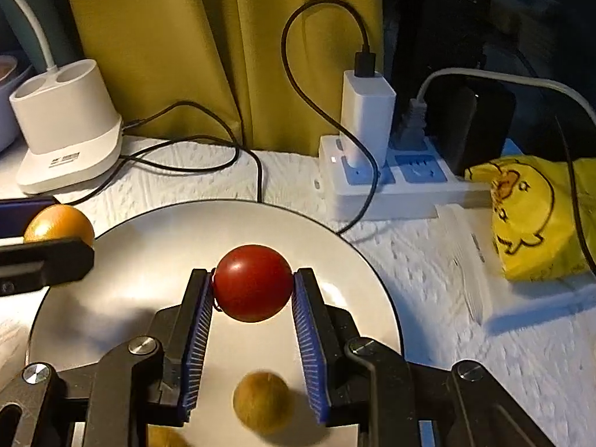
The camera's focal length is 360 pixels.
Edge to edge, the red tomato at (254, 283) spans 2.7cm.
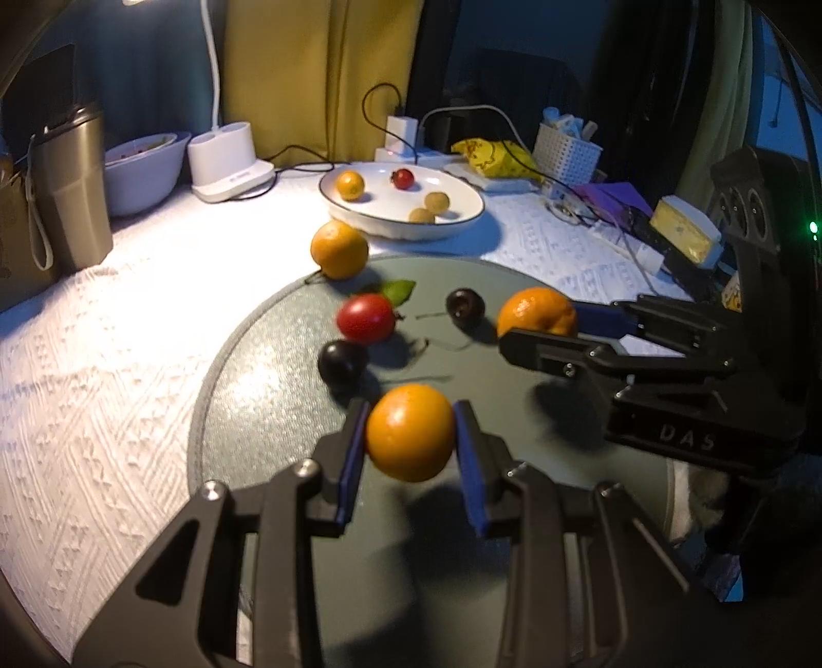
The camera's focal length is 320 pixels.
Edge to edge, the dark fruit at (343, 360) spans 2.4cm.
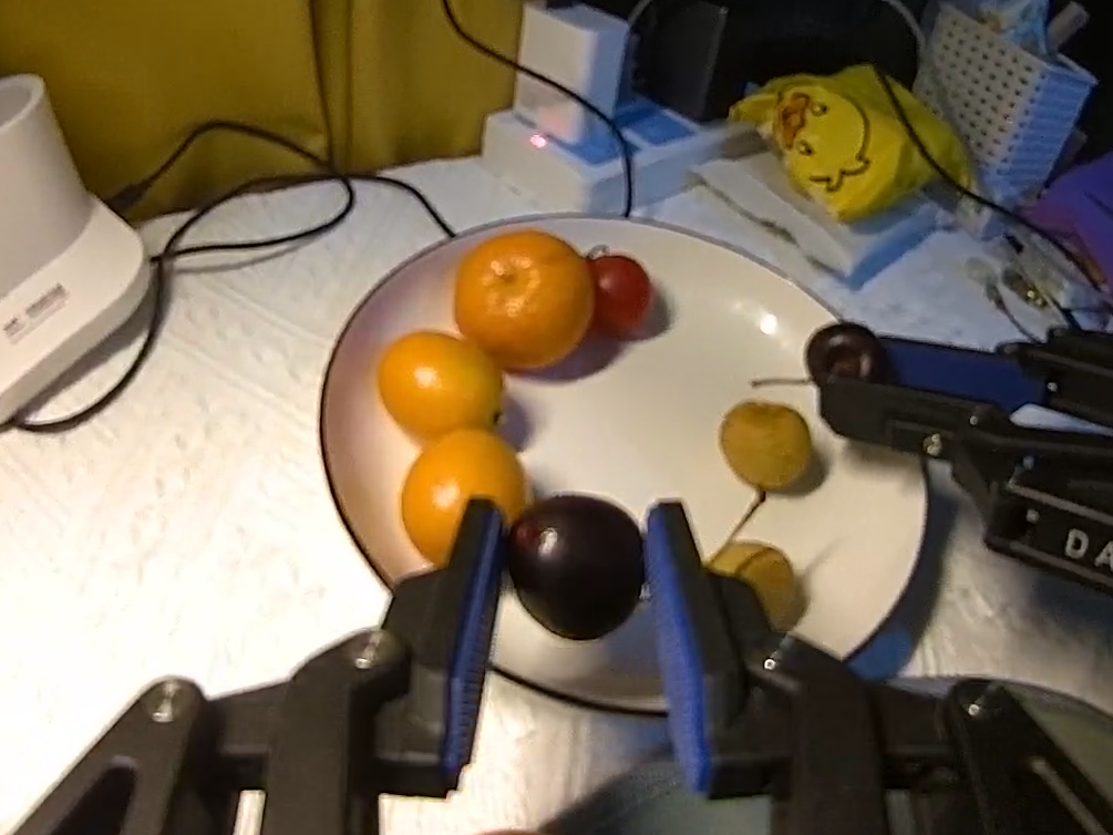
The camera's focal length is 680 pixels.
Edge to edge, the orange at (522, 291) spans 4.3cm.
